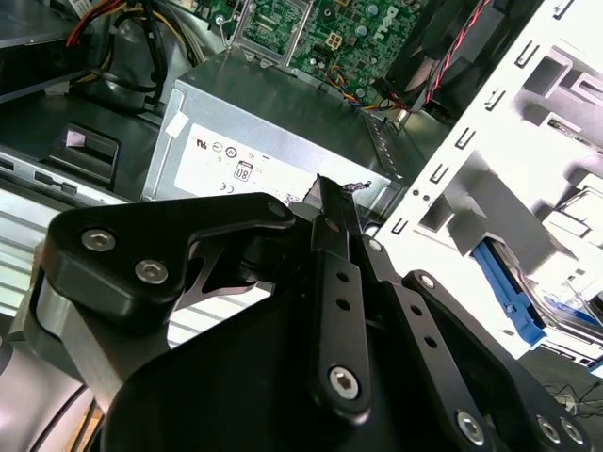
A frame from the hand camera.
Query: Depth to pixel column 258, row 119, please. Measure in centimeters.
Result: 20cm
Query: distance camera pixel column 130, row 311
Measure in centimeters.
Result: 7cm
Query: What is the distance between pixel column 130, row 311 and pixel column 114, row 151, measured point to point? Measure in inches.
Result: 7in
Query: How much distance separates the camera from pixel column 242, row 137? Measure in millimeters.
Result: 208mm
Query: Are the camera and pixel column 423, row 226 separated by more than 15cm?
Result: Yes
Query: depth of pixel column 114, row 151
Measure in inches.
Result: 9in
